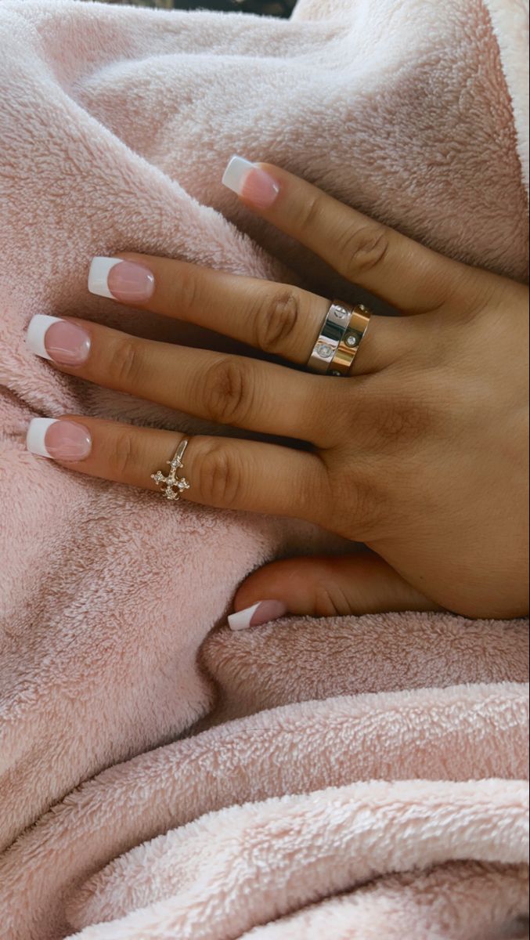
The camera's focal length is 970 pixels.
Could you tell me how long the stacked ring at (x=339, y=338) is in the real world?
19 mm
